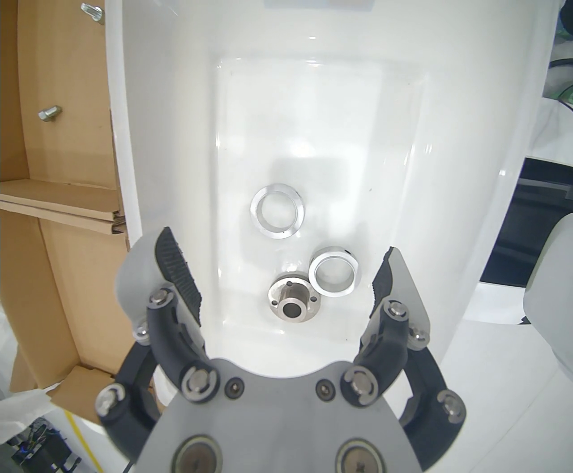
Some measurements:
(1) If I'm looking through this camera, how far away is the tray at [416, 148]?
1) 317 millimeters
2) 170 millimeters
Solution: 2)
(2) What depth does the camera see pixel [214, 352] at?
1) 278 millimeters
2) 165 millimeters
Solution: 1)
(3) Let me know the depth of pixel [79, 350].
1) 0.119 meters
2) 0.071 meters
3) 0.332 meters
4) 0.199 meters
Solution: 3)
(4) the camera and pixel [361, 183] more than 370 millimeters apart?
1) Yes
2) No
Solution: 2)
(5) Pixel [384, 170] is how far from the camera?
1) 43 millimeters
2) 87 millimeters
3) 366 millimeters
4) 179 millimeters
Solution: 4)
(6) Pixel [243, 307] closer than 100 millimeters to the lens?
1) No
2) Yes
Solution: 1)
